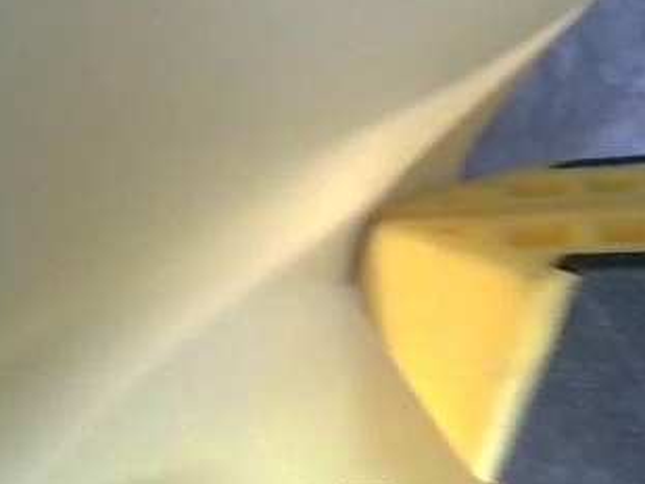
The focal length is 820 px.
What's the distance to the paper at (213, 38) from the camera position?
around 4.1 inches
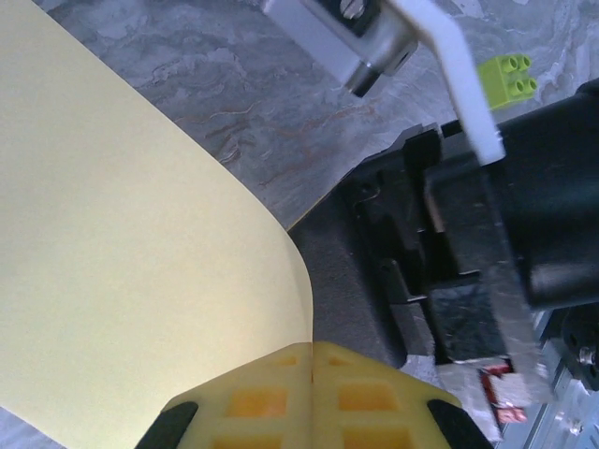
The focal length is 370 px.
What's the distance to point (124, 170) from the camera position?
around 5.6 inches
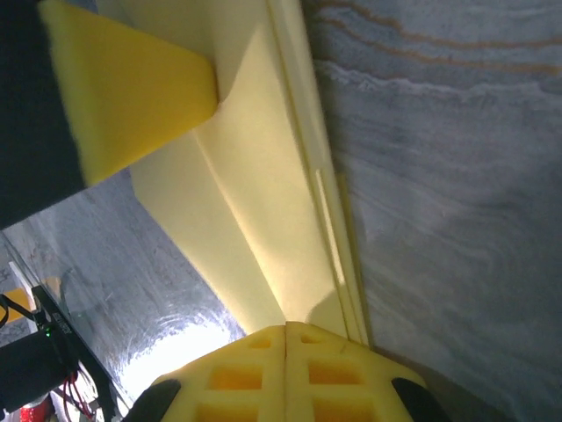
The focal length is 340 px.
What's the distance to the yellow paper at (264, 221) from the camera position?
around 3.6 inches
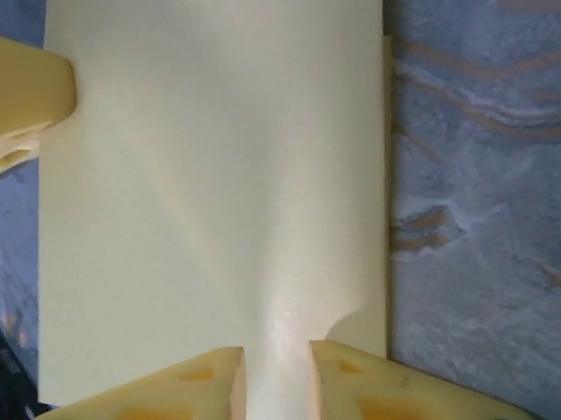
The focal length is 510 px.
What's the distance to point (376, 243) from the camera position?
around 3.1 inches
